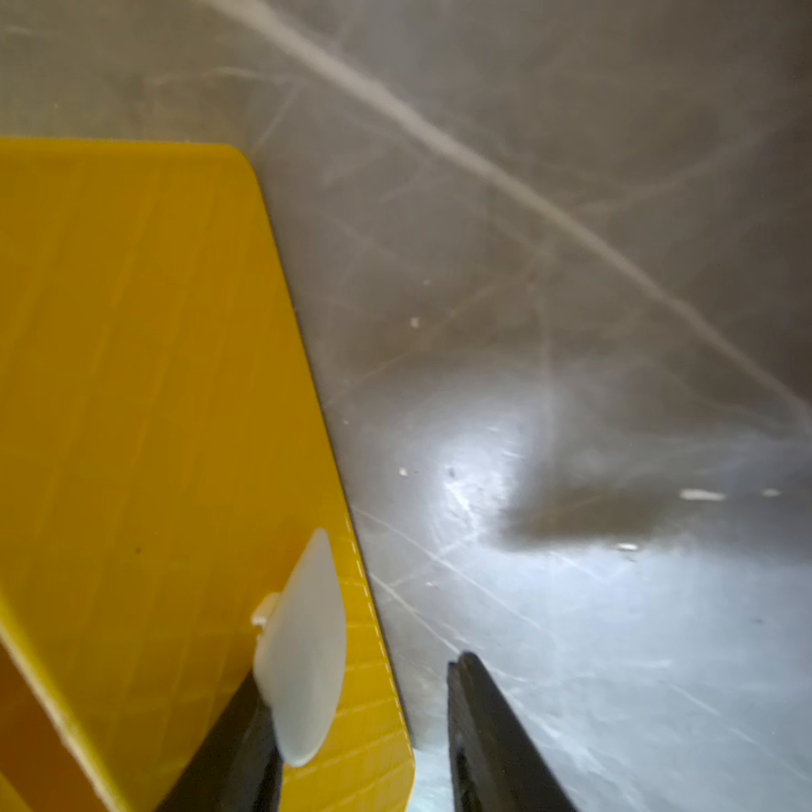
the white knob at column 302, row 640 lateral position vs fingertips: 1.1 cm left
